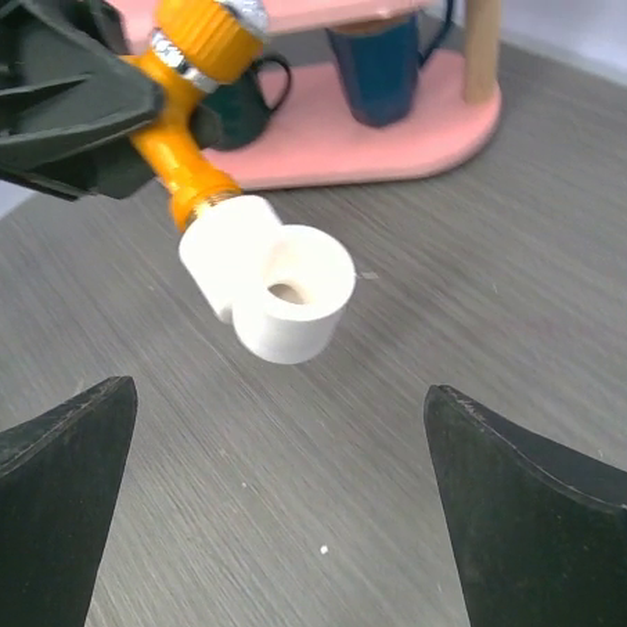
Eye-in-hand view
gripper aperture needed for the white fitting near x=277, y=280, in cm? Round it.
4 cm
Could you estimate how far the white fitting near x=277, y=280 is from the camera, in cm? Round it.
17 cm
